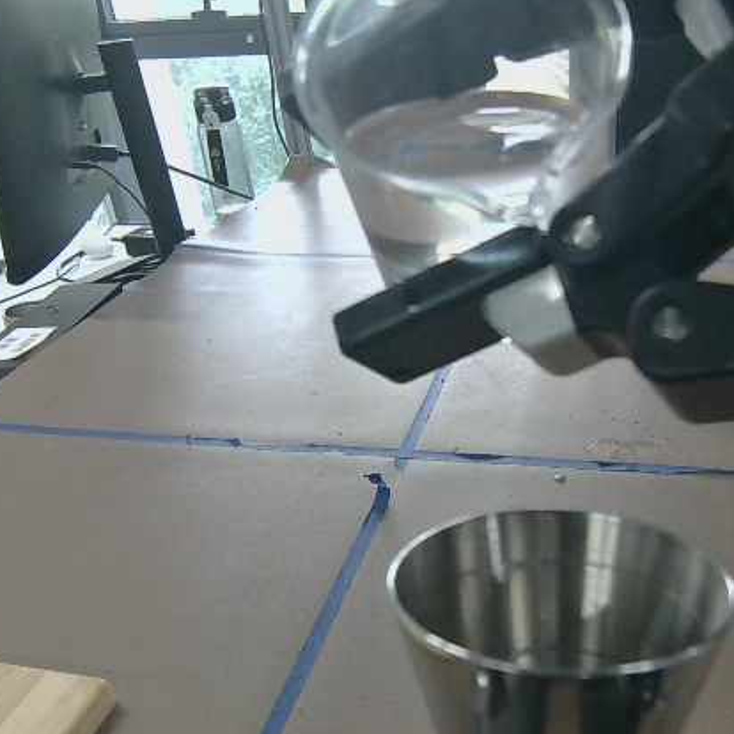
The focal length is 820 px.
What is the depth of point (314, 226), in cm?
108.0
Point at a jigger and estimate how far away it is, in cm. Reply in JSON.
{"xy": [564, 632], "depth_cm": 19.3}
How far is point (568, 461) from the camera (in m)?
0.588
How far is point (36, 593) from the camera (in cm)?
49.8
